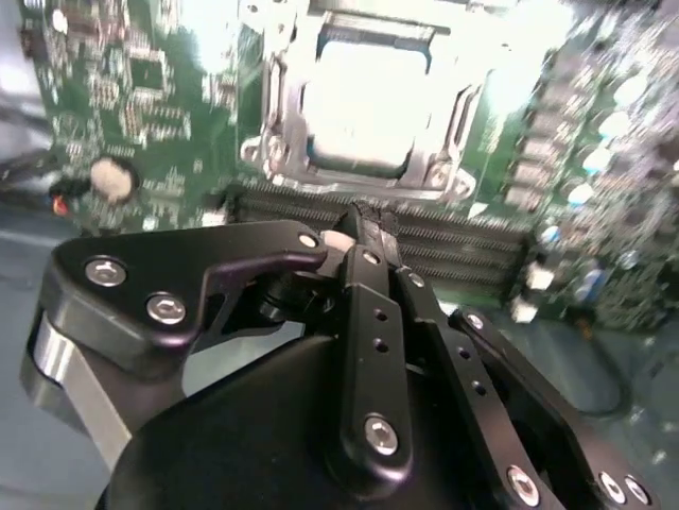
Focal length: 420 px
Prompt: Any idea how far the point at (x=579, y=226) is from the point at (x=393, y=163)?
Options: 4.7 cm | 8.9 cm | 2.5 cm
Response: 8.9 cm

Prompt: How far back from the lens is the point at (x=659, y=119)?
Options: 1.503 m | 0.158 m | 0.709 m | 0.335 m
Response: 0.158 m

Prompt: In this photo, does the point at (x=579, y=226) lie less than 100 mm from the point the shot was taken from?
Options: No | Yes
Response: No

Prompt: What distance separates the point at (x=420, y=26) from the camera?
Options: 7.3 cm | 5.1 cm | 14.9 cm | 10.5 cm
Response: 14.9 cm

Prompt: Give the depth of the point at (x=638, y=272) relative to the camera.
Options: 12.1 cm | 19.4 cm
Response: 19.4 cm

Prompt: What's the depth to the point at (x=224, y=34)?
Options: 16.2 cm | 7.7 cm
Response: 16.2 cm

